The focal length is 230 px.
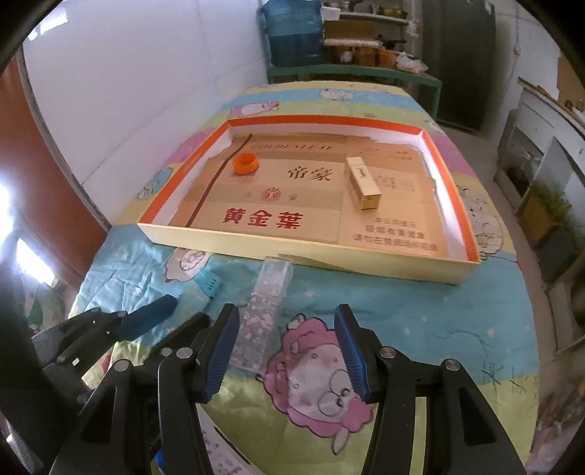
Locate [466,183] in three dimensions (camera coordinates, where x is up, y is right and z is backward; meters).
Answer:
(0.086, 0.232, -0.218)

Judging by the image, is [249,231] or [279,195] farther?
[279,195]

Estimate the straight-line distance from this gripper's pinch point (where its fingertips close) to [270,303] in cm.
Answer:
1.9

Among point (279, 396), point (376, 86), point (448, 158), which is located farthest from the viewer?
point (376, 86)

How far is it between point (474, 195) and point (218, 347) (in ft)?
1.005

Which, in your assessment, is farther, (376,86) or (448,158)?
(376,86)

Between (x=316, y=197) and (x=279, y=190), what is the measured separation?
0.129ft

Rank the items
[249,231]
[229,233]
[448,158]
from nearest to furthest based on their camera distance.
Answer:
[229,233] → [249,231] → [448,158]

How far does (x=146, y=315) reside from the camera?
139 millimetres

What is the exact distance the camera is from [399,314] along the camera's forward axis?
14.2 centimetres

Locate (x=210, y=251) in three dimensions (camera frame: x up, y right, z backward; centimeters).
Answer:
(-0.2, -6.8, -19.0)

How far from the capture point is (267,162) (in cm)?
25.7

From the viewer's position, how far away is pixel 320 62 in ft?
2.446

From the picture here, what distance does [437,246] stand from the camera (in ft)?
0.557

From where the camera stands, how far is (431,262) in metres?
0.133

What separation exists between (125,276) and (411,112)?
569 mm

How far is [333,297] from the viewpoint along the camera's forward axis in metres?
0.156

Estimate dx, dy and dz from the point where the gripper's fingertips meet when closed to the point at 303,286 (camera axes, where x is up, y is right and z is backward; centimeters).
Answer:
(0.9, 1.0, -3.5)

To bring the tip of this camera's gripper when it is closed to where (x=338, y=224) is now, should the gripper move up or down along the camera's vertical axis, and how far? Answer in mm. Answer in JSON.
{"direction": "up", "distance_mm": 59}

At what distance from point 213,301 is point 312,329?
7.9 cm

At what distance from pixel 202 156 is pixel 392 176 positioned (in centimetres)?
23.9

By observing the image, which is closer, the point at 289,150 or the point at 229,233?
the point at 229,233

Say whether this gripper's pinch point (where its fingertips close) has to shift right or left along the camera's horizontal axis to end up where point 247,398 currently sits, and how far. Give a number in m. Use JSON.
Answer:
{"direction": "left", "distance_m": 0.028}

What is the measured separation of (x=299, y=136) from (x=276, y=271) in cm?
23.3

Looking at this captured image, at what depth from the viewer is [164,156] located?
339mm

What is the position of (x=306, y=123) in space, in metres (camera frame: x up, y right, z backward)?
(0.183, 0.025, -0.291)

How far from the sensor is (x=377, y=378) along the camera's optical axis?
0.216 ft
